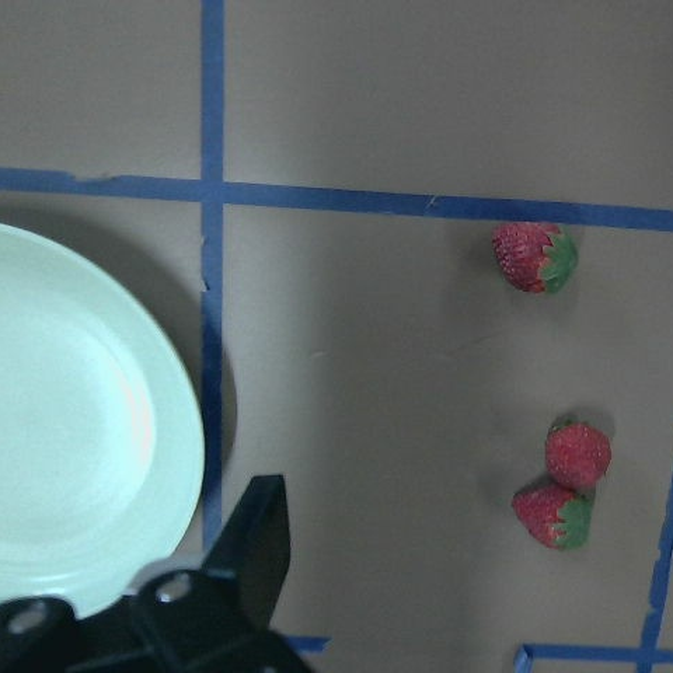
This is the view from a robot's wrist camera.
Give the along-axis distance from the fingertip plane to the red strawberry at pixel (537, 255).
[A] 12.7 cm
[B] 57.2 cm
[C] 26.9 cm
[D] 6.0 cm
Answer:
A
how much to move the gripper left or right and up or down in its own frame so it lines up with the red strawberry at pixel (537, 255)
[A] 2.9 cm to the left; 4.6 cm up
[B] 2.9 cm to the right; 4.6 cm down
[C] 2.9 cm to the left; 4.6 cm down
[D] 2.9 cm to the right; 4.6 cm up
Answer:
D
